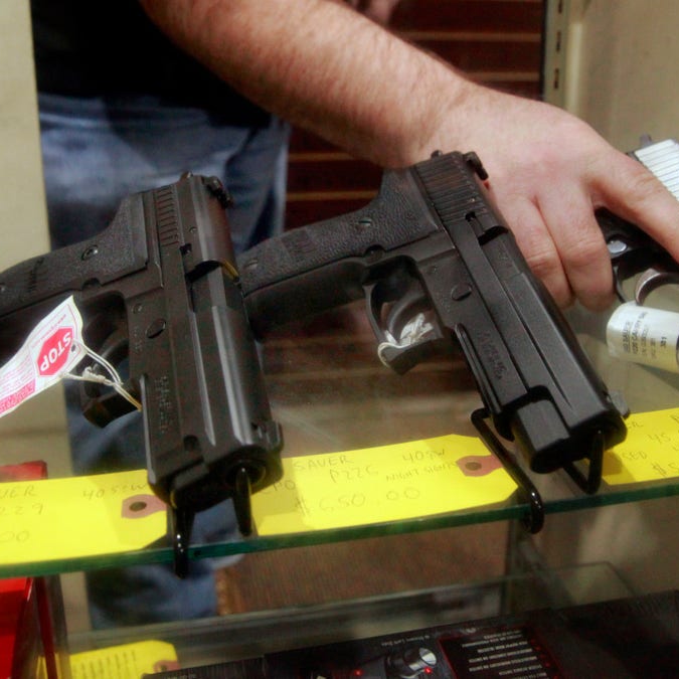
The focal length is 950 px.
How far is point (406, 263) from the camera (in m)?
0.504
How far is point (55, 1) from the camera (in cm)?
64.0
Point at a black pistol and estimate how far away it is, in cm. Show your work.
Location: (161, 342)
Edge pixels: (96, 237), (251, 527)
Size in pixels = √((251 - 96)² + (527 - 237)²) = 329 px
Actual size ≈ 15.9 cm
Distance = focal length · actual size / size in pixels = 950 · 15.9 / 329 = 45.9 cm
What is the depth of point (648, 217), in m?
0.517
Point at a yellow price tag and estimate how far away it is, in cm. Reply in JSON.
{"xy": [16, 523], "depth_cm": 38.6}
